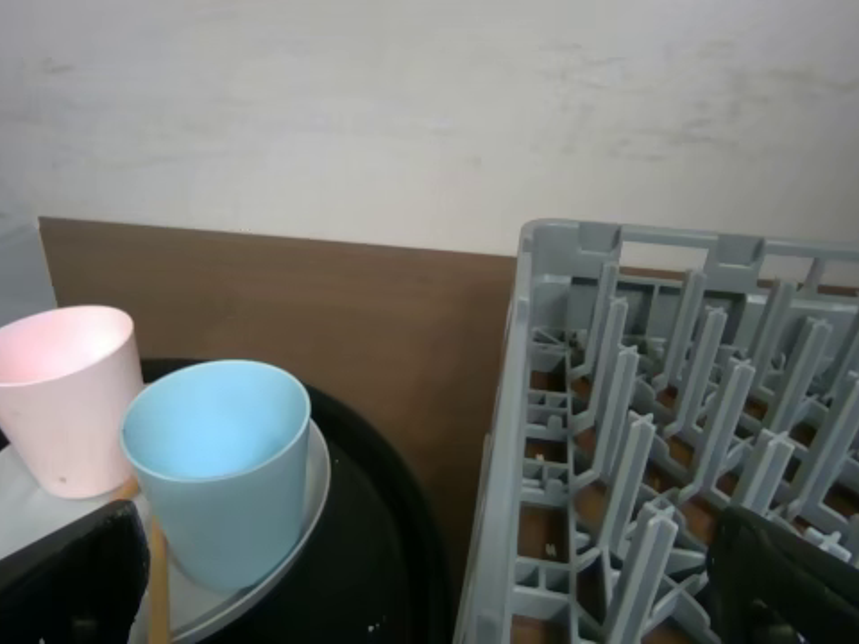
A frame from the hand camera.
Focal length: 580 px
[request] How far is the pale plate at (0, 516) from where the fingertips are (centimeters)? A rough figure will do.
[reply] Approximately 30 cm
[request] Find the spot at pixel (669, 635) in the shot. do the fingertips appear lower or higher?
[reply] Higher
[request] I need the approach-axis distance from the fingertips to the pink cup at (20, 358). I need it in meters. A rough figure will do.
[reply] Approximately 0.20 m
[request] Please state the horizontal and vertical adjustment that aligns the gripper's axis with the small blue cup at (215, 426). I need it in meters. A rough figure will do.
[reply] Left by 0.10 m; down by 0.09 m
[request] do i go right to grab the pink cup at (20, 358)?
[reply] No
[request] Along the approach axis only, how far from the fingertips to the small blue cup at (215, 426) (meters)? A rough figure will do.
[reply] Approximately 0.16 m
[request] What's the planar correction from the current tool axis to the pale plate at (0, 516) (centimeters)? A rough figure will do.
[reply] Left by 22 cm; down by 14 cm
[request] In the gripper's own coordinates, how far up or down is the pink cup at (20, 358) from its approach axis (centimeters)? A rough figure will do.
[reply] Down by 7 cm
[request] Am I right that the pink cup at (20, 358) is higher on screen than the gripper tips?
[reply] Yes
